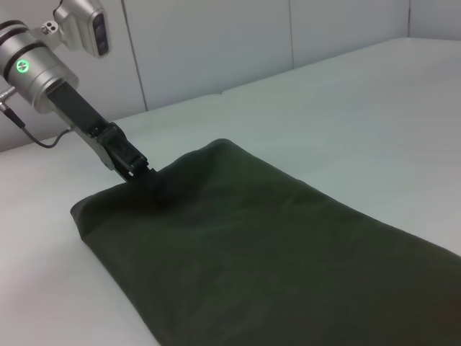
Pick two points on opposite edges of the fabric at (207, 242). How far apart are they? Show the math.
Real span ≈ 33.5 cm
Endpoints: (85, 242), (427, 242)
Span in the image = 427 - 85 = 342 px
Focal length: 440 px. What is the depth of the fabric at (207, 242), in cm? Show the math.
Depth = focal length × real span / span in the image = 440 × 33.5 / 342 = 43.1 cm
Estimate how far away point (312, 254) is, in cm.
38.8
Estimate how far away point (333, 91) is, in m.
0.85
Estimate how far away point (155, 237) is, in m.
0.46
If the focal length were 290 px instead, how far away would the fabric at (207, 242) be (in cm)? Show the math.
Depth = focal length × real span / span in the image = 290 × 33.5 / 342 = 28.4 cm
